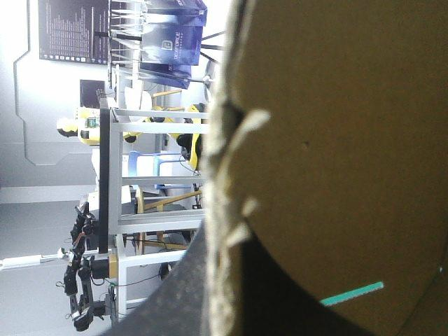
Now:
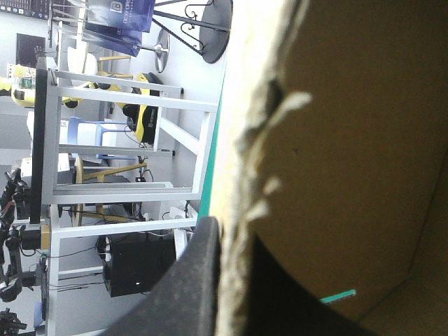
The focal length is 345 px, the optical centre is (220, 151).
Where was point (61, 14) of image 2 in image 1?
[118, 57]
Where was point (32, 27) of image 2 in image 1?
[93, 73]
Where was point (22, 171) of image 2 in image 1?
[89, 205]
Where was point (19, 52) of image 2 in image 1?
[82, 96]
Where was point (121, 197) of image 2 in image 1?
[179, 224]
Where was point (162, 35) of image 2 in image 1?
[209, 66]
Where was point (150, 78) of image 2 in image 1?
[201, 108]
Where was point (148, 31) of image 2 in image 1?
[196, 64]
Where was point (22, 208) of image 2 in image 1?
[91, 239]
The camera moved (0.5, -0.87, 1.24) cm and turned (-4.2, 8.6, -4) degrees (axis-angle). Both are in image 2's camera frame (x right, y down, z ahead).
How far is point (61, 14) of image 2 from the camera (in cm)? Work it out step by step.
In image 1: (118, 57)
Lens distortion: small
With the camera's turn undone = (118, 57) rotated by (4.2, -8.6, 4) degrees = (64, 13)
Disparity in x = 64 − 61 = 3 px, too small to triangulate
Depth by eye ≈ 254.5 cm
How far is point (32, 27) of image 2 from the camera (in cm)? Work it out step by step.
In image 1: (93, 73)
Lens distortion: small
With the camera's turn undone = (93, 73) rotated by (4.2, -8.6, 4) degrees = (34, 28)
Disparity in x = 34 − 32 = 2 px, too small to triangulate
Depth by eye ≈ 561.3 cm
